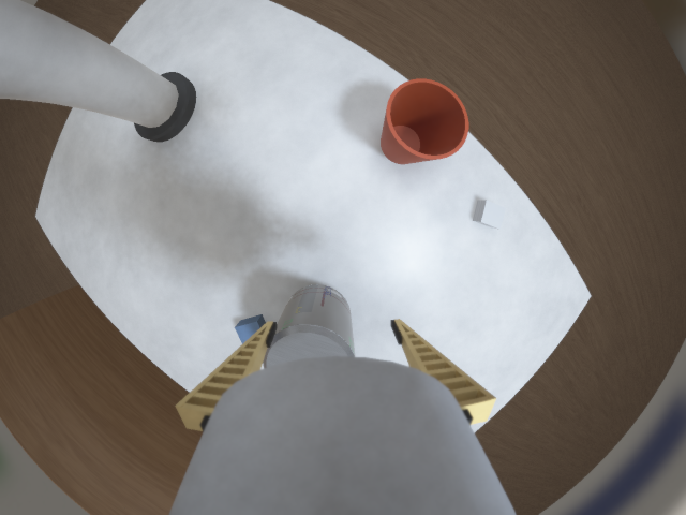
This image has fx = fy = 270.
Which of the cup at (422, 122) and the point at (449, 305) is at the greater distance from the camera?
The point at (449, 305)
What's the depth to the can at (312, 327)? (Unit: centimetres)
Roughly 18.8 cm
Which of the point at (587, 403) or the point at (319, 92) is the shorter distance from the camera?
The point at (319, 92)
When you look at this picture and think about how far things are from the camera, which would you say is nearer, the block at (249, 326) or the point at (573, 423)?
The block at (249, 326)
